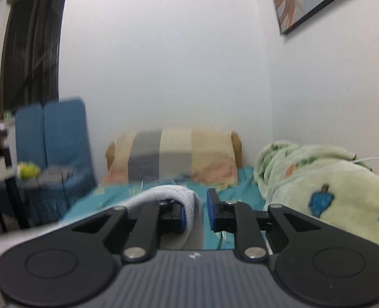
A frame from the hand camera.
* **3D distance between the spot at pixel (x=162, y=39) and the striped pillow located at (x=175, y=155):** 3 feet
* **camera range to the fleecy pale-green blanket located at (x=331, y=183):** 1 foot
* **the spot at pixel (x=80, y=28) depth:** 4 feet
